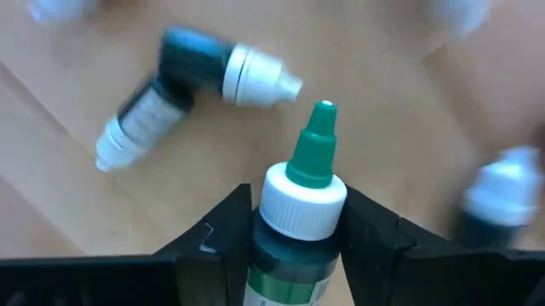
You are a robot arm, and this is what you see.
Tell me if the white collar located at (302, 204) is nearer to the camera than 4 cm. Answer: no
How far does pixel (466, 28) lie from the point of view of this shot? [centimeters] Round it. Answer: approximately 9 cm
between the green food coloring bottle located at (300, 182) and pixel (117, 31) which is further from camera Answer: pixel (117, 31)
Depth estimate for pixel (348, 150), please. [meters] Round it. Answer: approximately 0.11 m
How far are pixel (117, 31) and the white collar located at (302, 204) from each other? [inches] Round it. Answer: approximately 4 in
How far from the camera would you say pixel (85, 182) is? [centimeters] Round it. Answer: approximately 13 cm
